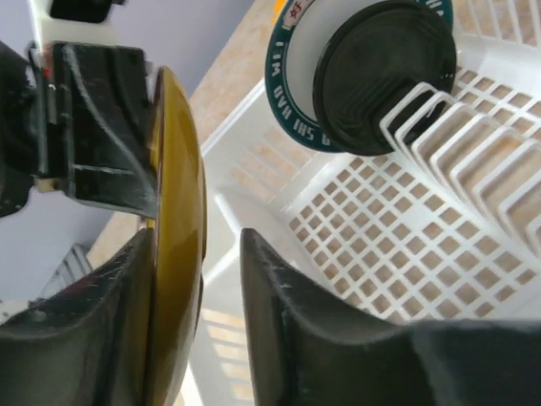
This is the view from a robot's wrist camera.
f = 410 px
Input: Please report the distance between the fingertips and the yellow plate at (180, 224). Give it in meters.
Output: ~0.019 meters
